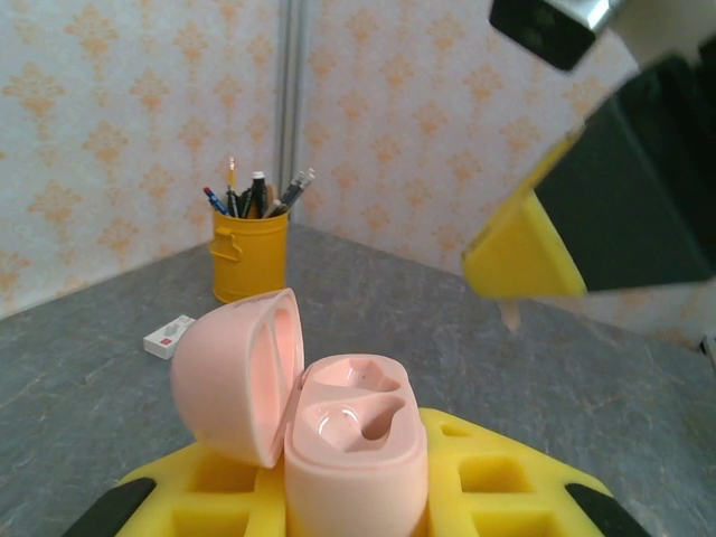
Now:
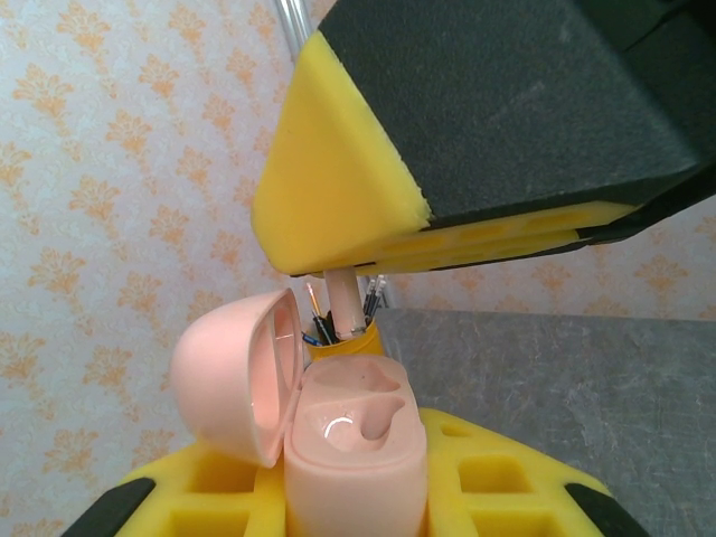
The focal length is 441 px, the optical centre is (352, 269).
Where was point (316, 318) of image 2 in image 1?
[229, 192]
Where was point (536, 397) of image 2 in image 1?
[410, 325]
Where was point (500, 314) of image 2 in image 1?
[395, 257]
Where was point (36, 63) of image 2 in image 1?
out of view
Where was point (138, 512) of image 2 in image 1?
on the gripper
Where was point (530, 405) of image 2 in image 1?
[403, 330]
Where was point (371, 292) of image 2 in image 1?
[296, 183]
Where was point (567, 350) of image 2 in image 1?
[444, 298]
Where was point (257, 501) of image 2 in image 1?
on the gripper
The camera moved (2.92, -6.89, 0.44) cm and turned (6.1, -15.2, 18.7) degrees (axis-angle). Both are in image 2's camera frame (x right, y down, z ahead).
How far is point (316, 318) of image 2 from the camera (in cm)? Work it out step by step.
Match in image 1: (229, 192)
Lens distortion: small
Corrected for the turn = (229, 192) rotated by (-6.1, 15.2, -18.7) degrees = (338, 264)
Disparity in y = 264 - 318 = -54 px
Pixels from centre = 264 - 269 = -5 px
Depth = (focal length * move down - pixels from centre * move ahead) / disparity = (441 * (-6.89) - (-5) * 0.44) / (-54) = (-3038.49 - (-2.2)) / (-54) = -3036.29 / (-54) = 56.2 cm
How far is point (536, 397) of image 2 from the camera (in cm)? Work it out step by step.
Match in image 1: (410, 325)
Lens distortion: small
Corrected for the turn = (410, 325) rotated by (-6.1, 15.2, -18.7) degrees = (562, 335)
Disparity in y = 335 - 397 = -62 px
Pixels from centre = 335 - 269 = 66 px
Depth = (focal length * move down - pixels from centre * move ahead) / disparity = (441 * (-6.89) - 66 * 0.44) / (-62) = (-3038.49 - 29.04) / (-62) = -3067.53 / (-62) = 49.5 cm
